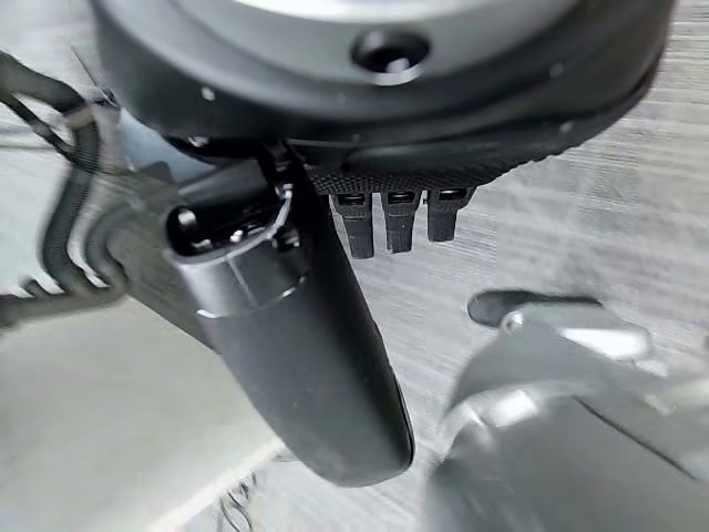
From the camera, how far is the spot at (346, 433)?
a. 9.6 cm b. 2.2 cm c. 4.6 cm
a
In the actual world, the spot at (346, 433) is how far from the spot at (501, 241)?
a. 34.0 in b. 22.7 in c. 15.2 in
b
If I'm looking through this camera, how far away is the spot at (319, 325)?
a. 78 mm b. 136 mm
a
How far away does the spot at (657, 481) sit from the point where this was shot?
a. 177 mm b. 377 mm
a
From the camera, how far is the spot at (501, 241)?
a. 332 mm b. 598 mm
b
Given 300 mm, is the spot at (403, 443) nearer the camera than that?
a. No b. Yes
b
